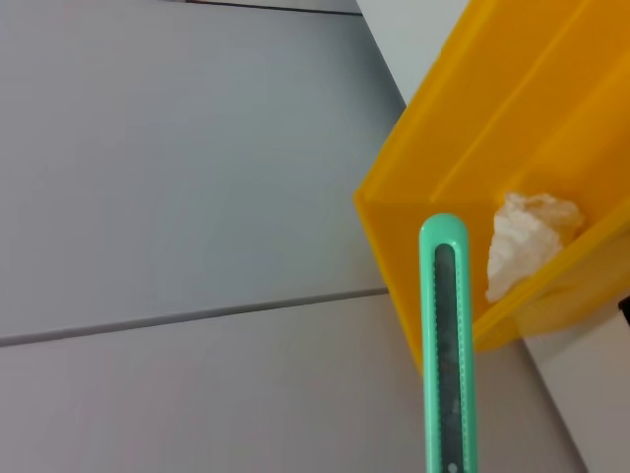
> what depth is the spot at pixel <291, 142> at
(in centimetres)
About 56 cm from the camera.
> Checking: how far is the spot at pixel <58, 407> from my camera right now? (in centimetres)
Maybe 35 cm.
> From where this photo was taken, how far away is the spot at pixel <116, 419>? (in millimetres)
Somewhere near 355 mm.
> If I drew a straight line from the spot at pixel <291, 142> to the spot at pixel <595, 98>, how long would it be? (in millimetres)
The distance is about 267 mm.
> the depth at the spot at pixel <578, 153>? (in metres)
Somewhere near 0.40 m.
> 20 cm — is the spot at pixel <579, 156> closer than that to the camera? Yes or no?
No.
